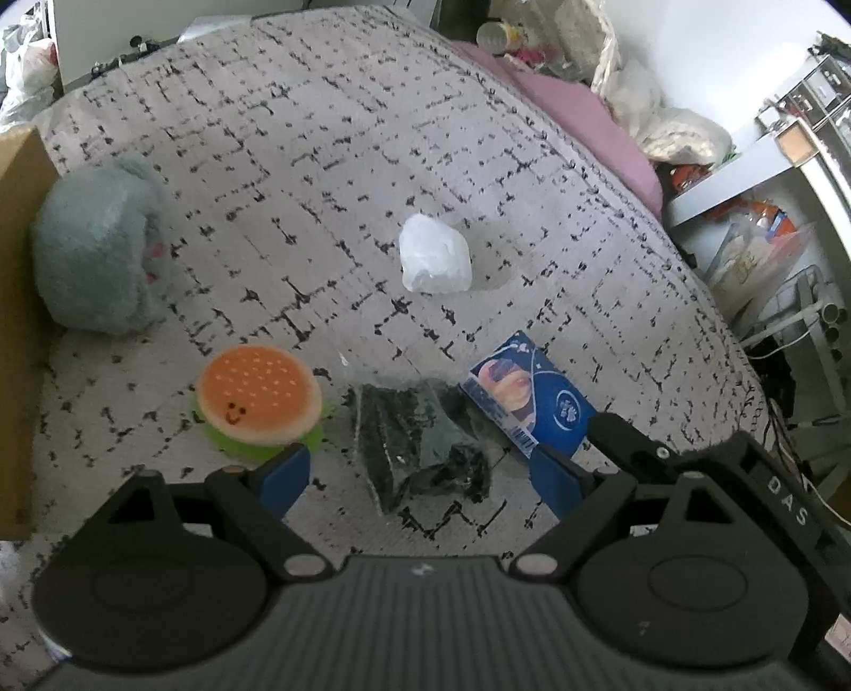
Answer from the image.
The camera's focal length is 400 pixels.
(1) Picture this frame reflected across its horizontal center line. On which side of the blue tissue pack, right or left, does the grey fluffy plush at (99,247) land?
1) right
2) left
Solution: 2)
(2) If this shot were printed on clear film and looked at from the back, would the burger plush at (258,396) appear on the left or right of the grey fluffy plush at (99,247)?
1) right
2) left
Solution: 2)
(3) Spin the picture half a turn in its own plane. Which side of the burger plush at (258,396) is the blue tissue pack on then, left or right?
1) right
2) left
Solution: 2)
(4) Rejecting the object shown higher in the frame, which of the blue tissue pack or the grey fluffy plush at (99,247) would be chosen?
1) the blue tissue pack
2) the grey fluffy plush
Solution: 1)
(5) Which of the blue tissue pack or the grey fluffy plush at (99,247) survives longer if the picture is cropped upward from its bottom?
1) the blue tissue pack
2) the grey fluffy plush
Solution: 2)
